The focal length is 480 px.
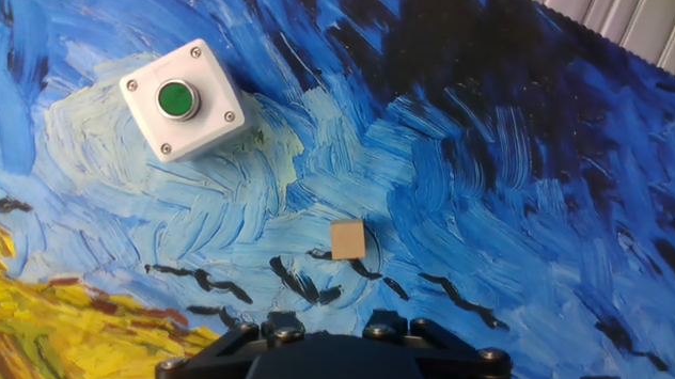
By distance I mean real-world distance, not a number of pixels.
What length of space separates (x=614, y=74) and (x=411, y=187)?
0.204 metres

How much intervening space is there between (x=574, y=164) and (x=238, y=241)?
0.307 metres

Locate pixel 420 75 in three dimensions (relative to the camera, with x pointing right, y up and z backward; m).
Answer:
(0.073, 0.101, -0.424)

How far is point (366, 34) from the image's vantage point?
42.1cm

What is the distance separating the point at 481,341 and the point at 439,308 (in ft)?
0.161

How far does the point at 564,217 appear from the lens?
1.424ft

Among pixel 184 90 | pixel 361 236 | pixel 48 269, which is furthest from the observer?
pixel 48 269

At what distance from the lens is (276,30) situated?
0.420 m

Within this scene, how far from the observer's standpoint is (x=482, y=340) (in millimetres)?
441

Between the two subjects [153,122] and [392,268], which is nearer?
[153,122]

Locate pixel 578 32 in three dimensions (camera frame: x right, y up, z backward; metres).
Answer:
(0.211, 0.138, -0.422)

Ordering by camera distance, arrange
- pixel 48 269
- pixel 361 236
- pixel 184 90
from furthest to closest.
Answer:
pixel 48 269 > pixel 361 236 > pixel 184 90

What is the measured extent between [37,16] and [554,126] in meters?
0.461

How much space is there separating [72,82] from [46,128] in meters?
0.046

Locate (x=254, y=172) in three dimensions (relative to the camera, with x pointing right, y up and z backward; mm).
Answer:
(-74, 15, -429)

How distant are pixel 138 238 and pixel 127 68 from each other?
0.149m

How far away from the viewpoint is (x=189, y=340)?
438 mm

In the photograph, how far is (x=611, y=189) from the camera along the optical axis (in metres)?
0.432

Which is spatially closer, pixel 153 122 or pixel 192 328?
pixel 153 122

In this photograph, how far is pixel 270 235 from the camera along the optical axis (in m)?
0.431

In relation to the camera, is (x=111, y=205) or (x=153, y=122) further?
(x=111, y=205)

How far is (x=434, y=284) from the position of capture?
1.434ft

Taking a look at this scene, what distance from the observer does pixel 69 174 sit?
0.427 meters
